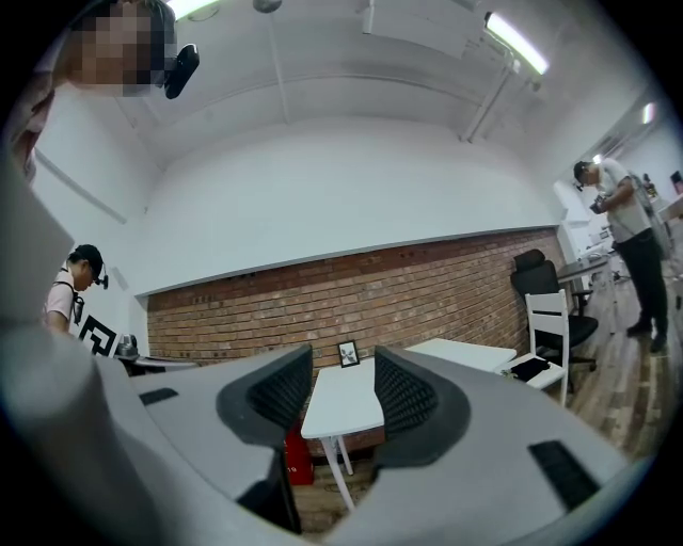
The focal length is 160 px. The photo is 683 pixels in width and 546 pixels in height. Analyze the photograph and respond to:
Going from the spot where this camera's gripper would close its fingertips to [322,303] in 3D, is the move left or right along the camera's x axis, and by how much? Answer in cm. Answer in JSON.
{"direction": "left", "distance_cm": 12.2}

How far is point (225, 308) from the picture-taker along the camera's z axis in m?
0.972

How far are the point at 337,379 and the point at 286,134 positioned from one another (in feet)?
6.833

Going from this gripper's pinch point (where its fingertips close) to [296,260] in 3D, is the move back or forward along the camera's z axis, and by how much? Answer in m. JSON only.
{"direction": "forward", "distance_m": 0.856}

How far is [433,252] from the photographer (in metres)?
1.146

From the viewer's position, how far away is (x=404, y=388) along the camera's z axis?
0.238ft

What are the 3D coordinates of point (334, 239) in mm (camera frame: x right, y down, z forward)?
(-52, -196, 988)

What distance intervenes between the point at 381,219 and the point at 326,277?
544mm

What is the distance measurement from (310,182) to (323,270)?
0.673 m

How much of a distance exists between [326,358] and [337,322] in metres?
0.237

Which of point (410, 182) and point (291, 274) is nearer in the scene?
point (291, 274)

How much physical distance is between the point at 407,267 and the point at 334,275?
1.701 feet

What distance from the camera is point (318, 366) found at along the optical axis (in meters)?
0.898

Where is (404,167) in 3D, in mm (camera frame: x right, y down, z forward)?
(539, -897, 1213)

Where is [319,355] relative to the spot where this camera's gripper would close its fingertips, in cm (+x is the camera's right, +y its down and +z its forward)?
(-13.6, 46.9, 81.1)

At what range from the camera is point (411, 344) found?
94.9 centimetres

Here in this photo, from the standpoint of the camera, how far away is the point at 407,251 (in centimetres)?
114.0

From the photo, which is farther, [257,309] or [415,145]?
[415,145]

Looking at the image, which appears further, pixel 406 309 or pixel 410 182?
pixel 410 182

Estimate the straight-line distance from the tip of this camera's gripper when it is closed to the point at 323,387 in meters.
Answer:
0.708

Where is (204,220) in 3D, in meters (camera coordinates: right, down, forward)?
(-1.088, -0.398, 1.006)

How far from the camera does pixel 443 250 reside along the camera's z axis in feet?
3.792

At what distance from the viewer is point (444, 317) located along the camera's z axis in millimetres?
1005

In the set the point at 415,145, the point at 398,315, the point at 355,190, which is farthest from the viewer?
the point at 415,145

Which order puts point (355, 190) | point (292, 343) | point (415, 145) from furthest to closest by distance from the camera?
point (415, 145)
point (355, 190)
point (292, 343)

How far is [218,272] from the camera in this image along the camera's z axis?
89.9 centimetres

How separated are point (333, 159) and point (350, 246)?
0.837 m
